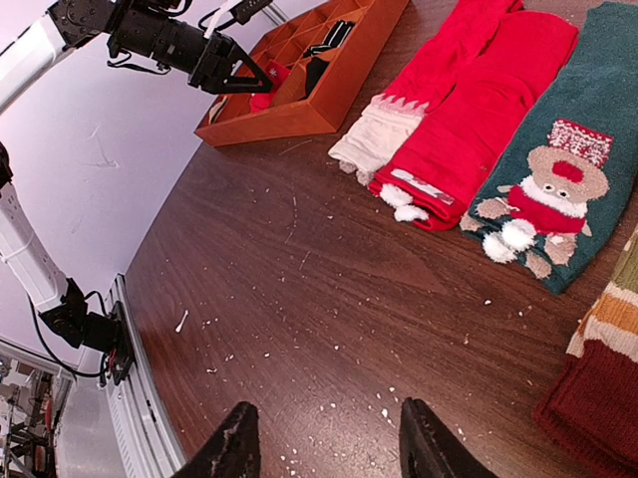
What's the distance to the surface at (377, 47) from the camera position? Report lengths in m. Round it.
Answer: 0.38 m
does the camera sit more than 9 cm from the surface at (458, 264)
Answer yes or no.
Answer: yes
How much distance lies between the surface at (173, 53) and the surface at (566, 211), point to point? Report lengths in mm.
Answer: 403 mm
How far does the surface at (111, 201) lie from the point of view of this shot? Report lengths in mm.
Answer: 626 mm
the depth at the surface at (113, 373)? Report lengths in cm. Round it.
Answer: 45 cm
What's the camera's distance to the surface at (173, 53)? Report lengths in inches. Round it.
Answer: 13 in
